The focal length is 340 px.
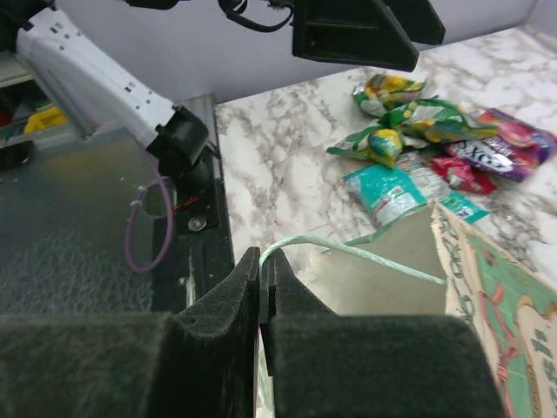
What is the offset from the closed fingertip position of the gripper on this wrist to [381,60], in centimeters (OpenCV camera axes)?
(7.8, -12.3, 8.8)

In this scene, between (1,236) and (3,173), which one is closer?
(1,236)

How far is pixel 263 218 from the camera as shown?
0.55m

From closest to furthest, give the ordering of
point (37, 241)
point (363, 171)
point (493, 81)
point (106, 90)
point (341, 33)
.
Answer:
point (341, 33) → point (106, 90) → point (363, 171) → point (37, 241) → point (493, 81)

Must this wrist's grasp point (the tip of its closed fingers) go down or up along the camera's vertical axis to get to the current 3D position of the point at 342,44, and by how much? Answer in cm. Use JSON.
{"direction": "up", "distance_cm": 13.6}

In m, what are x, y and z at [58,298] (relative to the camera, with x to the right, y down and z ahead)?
(-0.343, 0.136, 0.524)

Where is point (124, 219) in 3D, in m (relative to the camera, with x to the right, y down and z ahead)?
(-0.272, 0.016, 0.599)

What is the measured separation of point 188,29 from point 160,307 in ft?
1.76

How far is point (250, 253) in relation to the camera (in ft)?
0.43

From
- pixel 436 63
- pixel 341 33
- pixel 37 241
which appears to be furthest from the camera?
pixel 436 63

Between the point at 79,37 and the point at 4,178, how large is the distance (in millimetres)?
477

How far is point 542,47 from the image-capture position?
0.70 metres

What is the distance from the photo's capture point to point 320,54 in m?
0.25

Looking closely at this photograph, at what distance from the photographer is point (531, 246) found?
1.471ft

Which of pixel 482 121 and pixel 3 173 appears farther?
pixel 3 173

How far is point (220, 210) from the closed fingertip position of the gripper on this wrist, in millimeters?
435

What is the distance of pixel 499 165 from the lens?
0.50 metres

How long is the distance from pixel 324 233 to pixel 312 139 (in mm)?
212

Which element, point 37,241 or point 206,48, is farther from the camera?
point 206,48

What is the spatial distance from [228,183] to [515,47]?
0.67 m

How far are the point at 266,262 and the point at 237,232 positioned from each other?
428 millimetres

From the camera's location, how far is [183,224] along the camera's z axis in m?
0.57

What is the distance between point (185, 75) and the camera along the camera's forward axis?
75.5cm

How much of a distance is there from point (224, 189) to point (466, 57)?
0.58m

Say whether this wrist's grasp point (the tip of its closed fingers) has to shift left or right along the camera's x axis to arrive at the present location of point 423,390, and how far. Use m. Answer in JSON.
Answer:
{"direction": "right", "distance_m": 0.019}

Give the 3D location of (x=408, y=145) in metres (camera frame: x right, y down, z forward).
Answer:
(0.207, -0.104, 0.550)

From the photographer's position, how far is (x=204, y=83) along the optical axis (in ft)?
2.55
